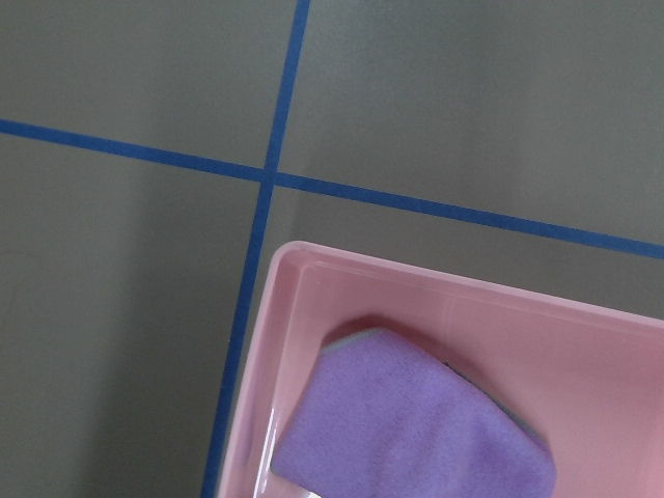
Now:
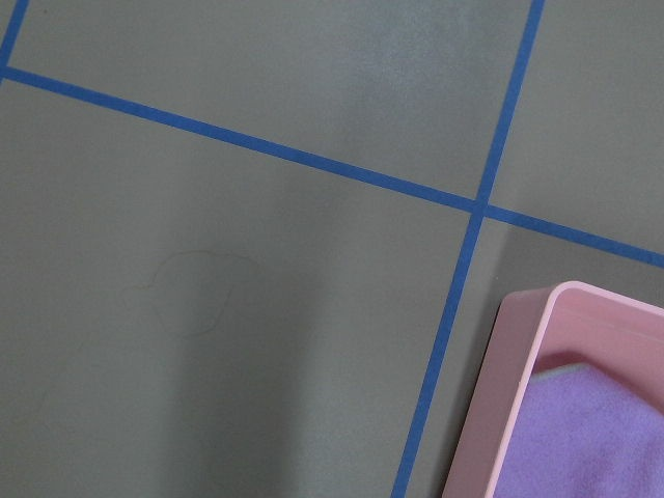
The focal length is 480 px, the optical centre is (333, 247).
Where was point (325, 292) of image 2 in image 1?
[114, 279]
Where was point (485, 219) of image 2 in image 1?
[274, 187]
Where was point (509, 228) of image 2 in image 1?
[302, 196]
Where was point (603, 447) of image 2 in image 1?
[397, 413]
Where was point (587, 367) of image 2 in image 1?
[381, 331]
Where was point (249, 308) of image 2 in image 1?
[37, 304]
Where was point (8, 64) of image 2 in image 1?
out of view
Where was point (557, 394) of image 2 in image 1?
[351, 363]
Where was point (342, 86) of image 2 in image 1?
[117, 63]
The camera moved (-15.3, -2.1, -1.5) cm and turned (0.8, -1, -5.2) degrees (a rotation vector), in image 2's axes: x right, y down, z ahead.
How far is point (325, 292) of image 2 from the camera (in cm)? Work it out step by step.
In image 1: (114, 279)
Lens distortion: small
Corrected for the turn = (114, 279) rotated by (-0.8, 1, 5.2) degrees = (122, 266)
Disparity in x = 122 - 325 = -203 px
Pixels from centre = 122 - 333 = -211 px
Depth = (focal length · move right - pixels from centre · move ahead) / disparity = (480 · (-15.3) - (-211) · (-1.5)) / (-203) = (-7344 - 316.5) / (-203) = -7660.5 / (-203) = 37.7 cm
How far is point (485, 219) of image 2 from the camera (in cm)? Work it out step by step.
In image 1: (274, 187)
Lens distortion: small
Corrected for the turn = (274, 187) rotated by (-0.8, 1, 5.2) degrees = (288, 189)
Disparity in x = 288 - 485 = -197 px
Pixels from centre = 288 - 333 = -45 px
Depth = (focal length · move right - pixels from centre · move ahead) / disparity = (480 · (-15.3) - (-45) · (-1.5)) / (-197) = (-7344 - 67.5) / (-197) = -7411.5 / (-197) = 37.6 cm
